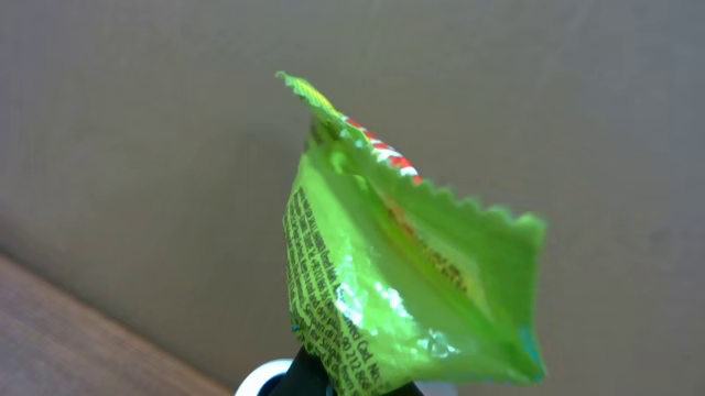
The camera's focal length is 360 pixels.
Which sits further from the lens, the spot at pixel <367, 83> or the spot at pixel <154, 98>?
I'd go with the spot at pixel <154, 98>.
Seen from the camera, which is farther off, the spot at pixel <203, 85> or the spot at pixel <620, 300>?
That's the spot at pixel <203, 85>.
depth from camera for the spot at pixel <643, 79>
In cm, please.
Somewhere near 15.9 centimeters.
